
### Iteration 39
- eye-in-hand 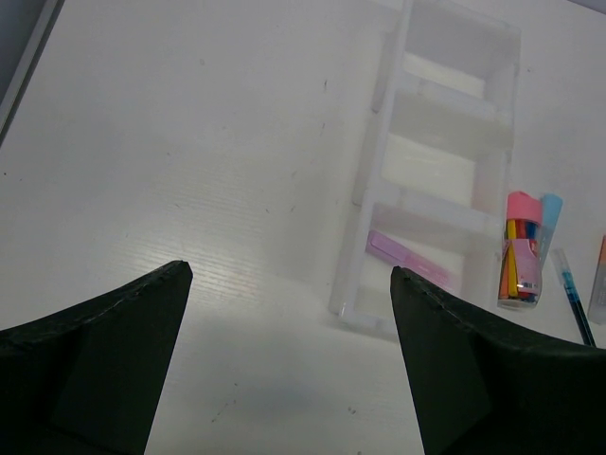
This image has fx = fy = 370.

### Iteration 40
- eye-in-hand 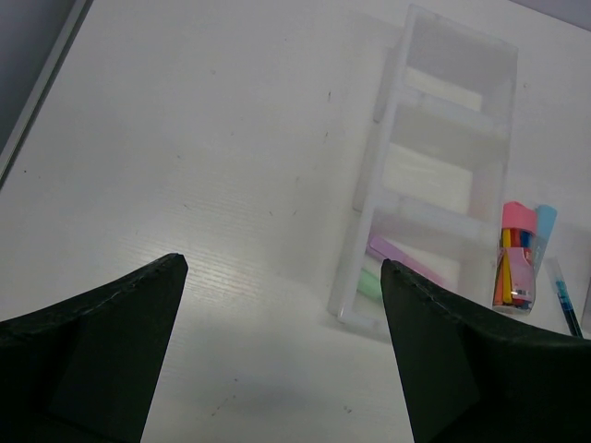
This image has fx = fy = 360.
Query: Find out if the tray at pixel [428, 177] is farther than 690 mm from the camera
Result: no
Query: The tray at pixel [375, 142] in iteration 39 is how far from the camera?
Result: 349 mm
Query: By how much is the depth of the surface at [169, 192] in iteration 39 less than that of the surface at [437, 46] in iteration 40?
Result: 65 mm
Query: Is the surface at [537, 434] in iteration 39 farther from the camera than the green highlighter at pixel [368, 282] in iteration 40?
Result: no
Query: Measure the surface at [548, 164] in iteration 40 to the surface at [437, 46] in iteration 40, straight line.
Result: 224 mm
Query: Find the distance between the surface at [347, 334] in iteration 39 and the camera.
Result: 381 mm
